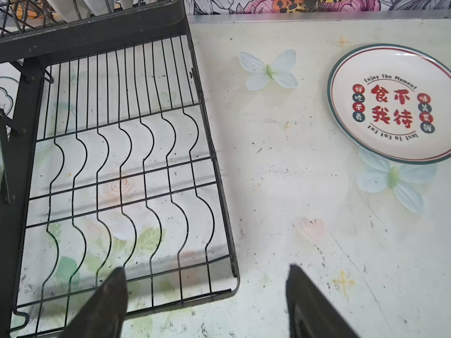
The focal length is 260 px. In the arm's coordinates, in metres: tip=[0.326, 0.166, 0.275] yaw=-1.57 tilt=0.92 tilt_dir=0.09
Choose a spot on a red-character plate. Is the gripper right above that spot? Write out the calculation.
Red-character plate: at (400, 103)
Where the gripper would land: (225, 271)
Error right in the image ≈ 0.282 m
Error up in the image ≈ 0.219 m
Image right, in the arm's axes = (cos(yaw), sin(yaw)) = (cos(-1.57), sin(-1.57)) = (0.001, -1.000)
Image up, in the arm's axes = (-sin(yaw), cos(yaw)) = (1.000, 0.001)
Move = error right * image right + error up * image up = 0.282 * (0.001, -1.000) + 0.219 * (1.000, 0.001) = (0.219, -0.282) m
Goal = tip + move = (0.326, 0.166) + (0.219, -0.282) = (0.545, -0.116) m
Length of the move = sqrt(0.219^2 + (-0.282)^2) = 0.357 m
Lined up (within 0.02 m)? 0.357 >= 0.02, so no
